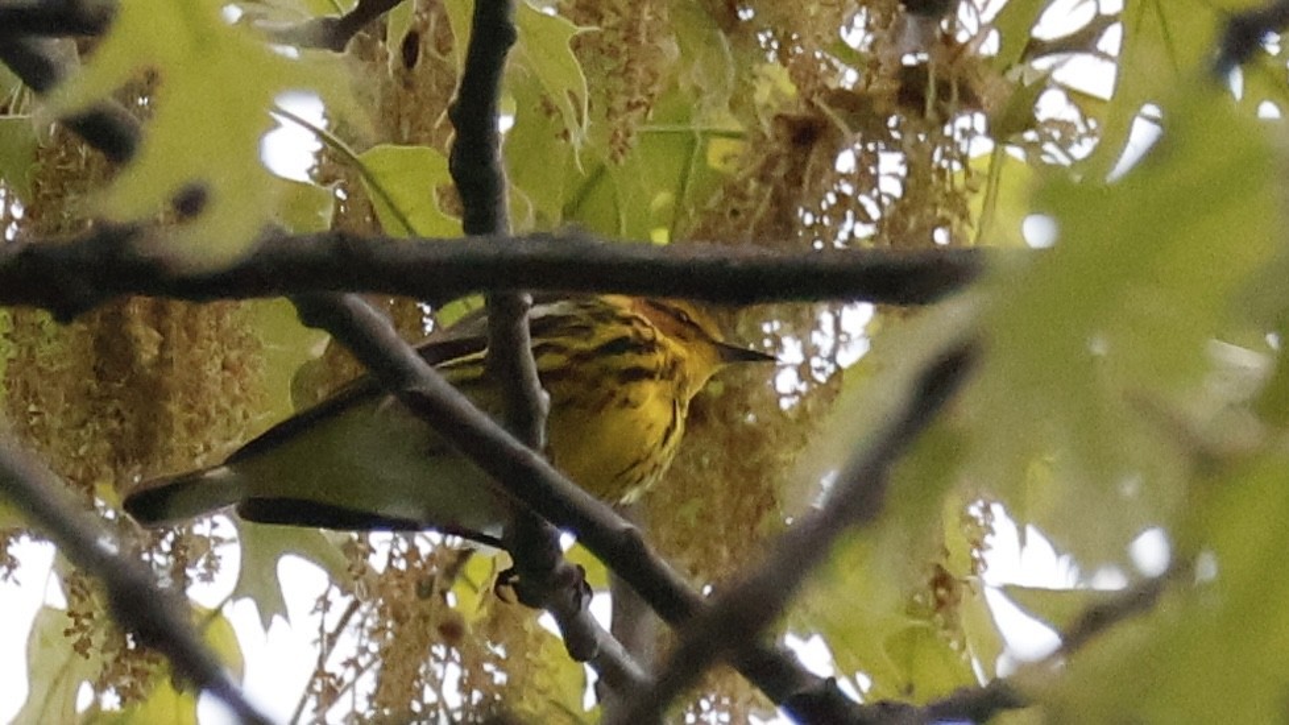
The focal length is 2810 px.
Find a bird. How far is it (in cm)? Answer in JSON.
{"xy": [429, 479], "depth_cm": 52.7}
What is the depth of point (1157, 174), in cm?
25.0
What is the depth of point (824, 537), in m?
0.25
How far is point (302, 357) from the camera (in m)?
0.48
